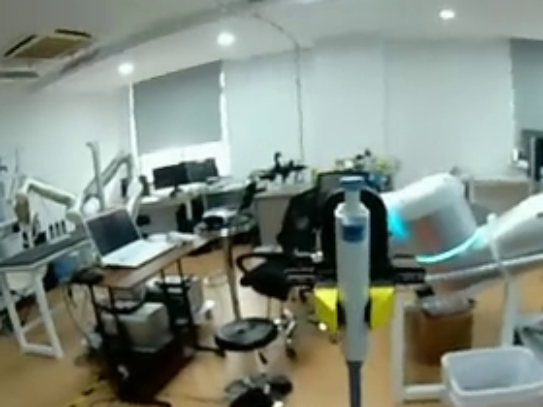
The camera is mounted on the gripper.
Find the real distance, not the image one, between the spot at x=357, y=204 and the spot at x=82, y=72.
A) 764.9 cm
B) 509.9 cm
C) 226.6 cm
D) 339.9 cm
B
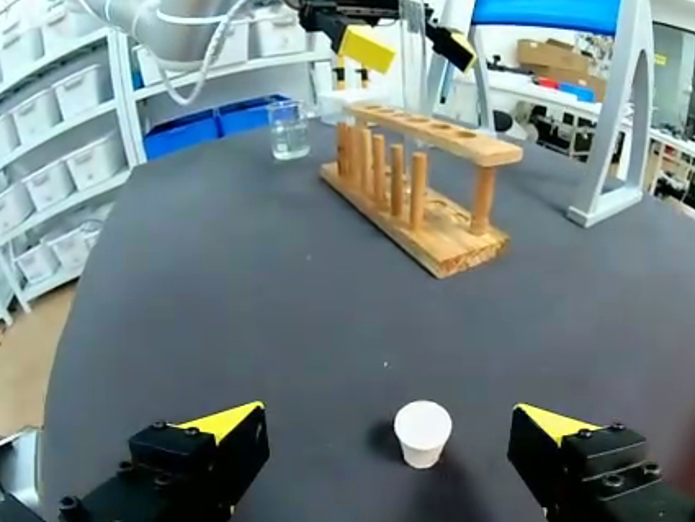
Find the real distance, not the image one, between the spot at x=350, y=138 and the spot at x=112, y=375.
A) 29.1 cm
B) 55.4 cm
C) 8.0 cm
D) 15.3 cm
A
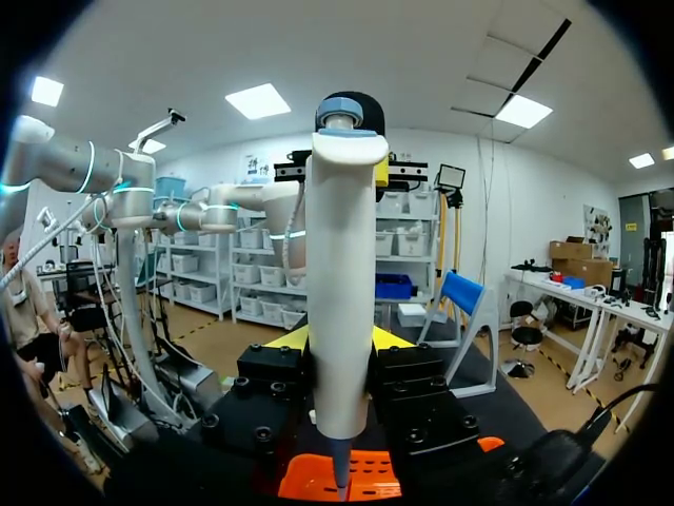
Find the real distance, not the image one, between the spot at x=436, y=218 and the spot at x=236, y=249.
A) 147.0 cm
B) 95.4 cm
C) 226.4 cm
C
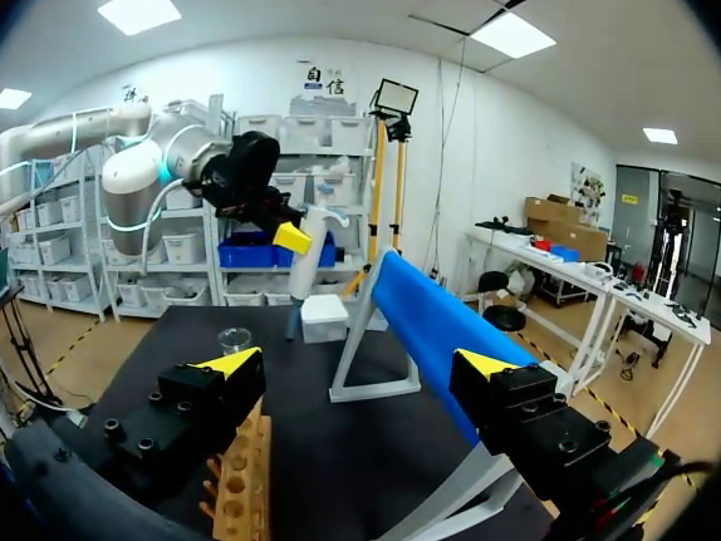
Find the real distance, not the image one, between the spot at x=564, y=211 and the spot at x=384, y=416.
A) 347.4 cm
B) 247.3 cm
A
